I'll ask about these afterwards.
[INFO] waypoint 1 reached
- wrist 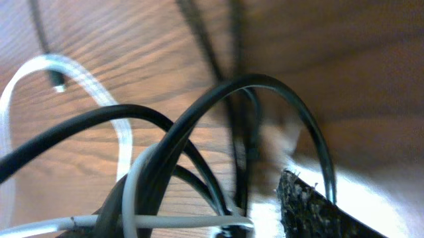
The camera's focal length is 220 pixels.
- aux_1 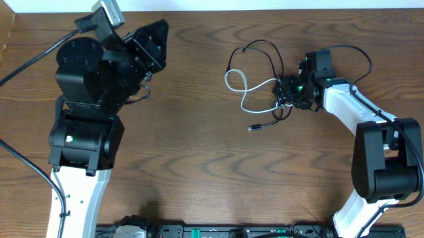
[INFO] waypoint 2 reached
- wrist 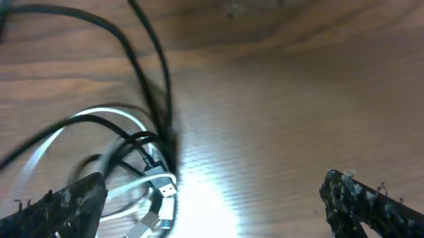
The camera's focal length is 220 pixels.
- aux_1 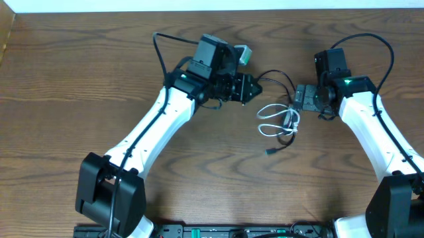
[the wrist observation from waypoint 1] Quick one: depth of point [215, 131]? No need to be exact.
129 millimeters
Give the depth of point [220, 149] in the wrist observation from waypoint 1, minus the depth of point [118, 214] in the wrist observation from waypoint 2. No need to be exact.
-78 millimeters
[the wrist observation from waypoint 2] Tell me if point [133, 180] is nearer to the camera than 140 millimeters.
no
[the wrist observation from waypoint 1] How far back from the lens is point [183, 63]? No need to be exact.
130 millimeters
